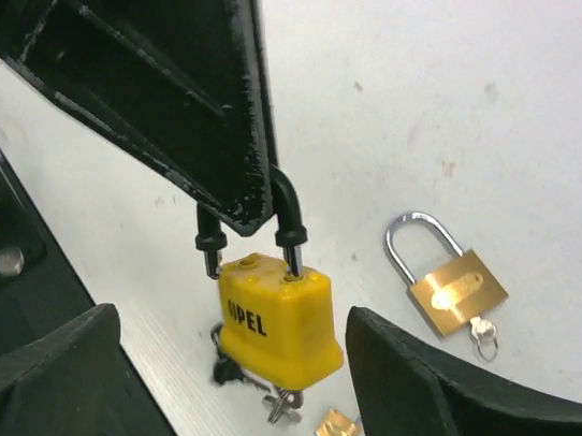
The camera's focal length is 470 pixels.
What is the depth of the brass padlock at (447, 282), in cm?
40.1
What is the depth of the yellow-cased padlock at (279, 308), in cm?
14.9
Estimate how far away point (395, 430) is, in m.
0.104
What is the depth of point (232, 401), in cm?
40.8
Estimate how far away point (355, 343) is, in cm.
13.8
